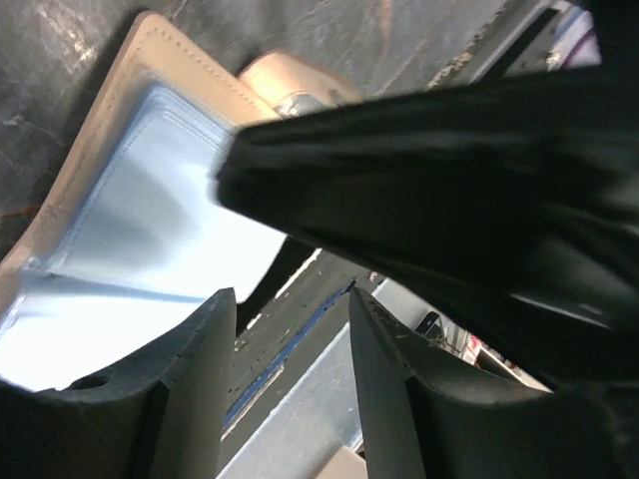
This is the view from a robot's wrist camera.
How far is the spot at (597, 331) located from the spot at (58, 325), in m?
It comes to 0.142 m.
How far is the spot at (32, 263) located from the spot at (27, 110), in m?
About 0.046 m.
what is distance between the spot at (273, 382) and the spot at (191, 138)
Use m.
Straight line: 0.211 m.
